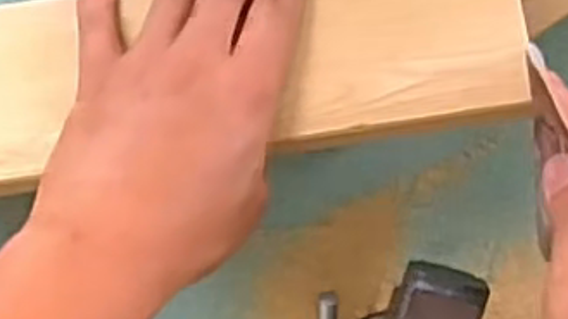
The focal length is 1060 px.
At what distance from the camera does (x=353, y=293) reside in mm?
505

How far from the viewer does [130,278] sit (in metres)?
0.367

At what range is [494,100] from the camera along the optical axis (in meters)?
0.412

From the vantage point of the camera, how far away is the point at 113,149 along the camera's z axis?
391mm

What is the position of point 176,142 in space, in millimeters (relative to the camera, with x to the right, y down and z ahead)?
(-39, -6, 390)

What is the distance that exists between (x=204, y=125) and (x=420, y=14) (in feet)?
0.348

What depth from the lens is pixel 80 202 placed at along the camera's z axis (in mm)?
379

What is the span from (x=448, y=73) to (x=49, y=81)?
6.44 inches

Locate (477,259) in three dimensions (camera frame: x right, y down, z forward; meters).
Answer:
(0.093, 0.048, 0.510)

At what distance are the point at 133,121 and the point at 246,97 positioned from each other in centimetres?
4.3

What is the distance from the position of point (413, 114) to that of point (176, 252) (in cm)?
10.9

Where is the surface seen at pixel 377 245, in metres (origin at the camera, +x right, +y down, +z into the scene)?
(0.044, 0.041, 0.502)

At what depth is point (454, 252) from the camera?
1.670 feet

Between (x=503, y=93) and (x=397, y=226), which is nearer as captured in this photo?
(x=503, y=93)

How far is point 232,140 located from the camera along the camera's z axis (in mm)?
399

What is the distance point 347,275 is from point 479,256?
65 millimetres

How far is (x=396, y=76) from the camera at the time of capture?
16.83 inches

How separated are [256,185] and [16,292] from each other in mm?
101

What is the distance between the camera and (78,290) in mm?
359
